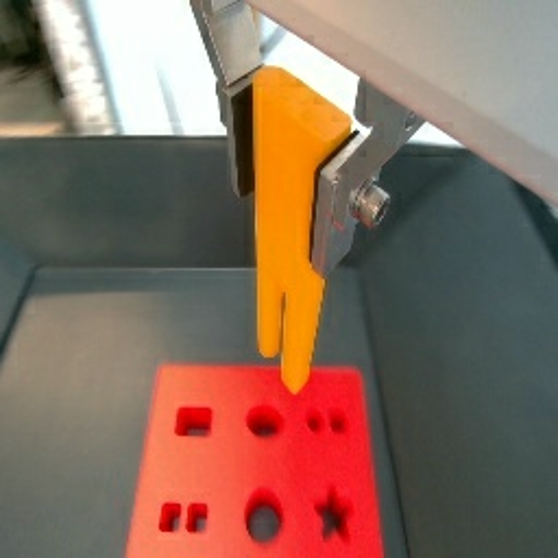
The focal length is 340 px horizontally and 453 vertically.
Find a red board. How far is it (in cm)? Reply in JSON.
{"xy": [232, 456], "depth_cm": 34.2}
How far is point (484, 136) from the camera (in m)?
0.065
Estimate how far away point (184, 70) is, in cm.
47.7
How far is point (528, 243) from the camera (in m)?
0.352
